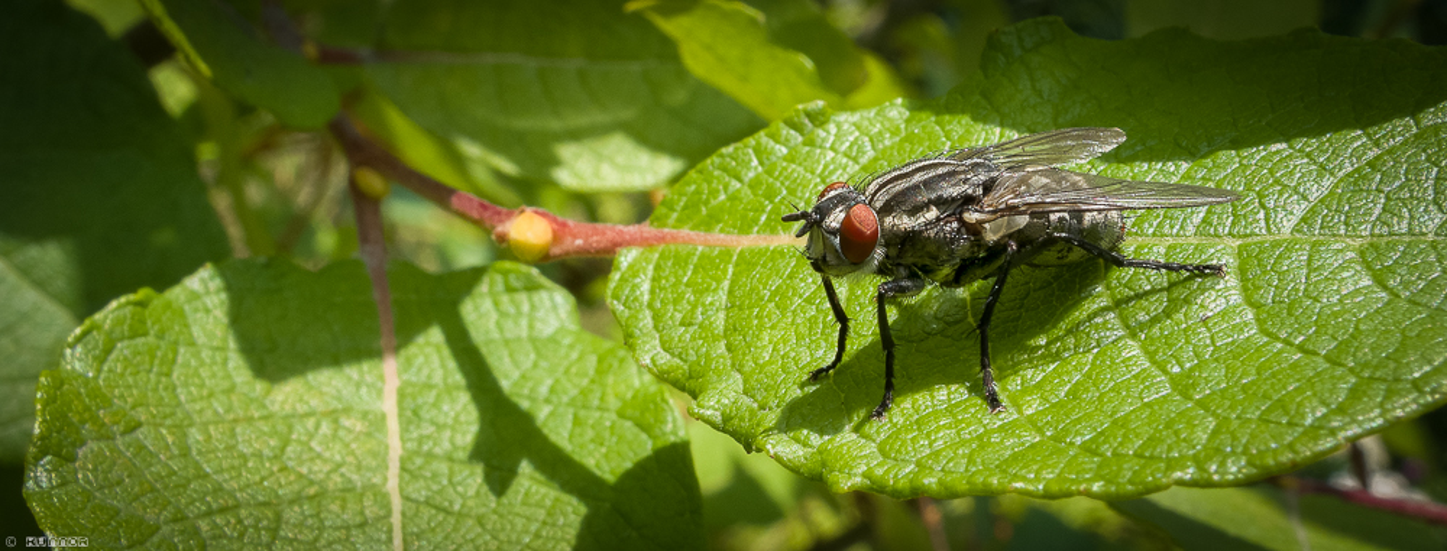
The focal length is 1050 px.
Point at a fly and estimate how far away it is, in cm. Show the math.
Location: (978, 224)
Edges: (809, 263), (1235, 194)
Size in the image = √((1235 - 809)² + (263 - 194)²) = 432 px
Physical size ≈ 1.4 cm
Distance from the camera = focal length · physical size / size in the image = 1050 · 1.4 / 432 = 3.4 cm
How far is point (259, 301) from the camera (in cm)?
3.9
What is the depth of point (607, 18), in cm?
4.6
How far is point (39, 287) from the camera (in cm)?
4.3
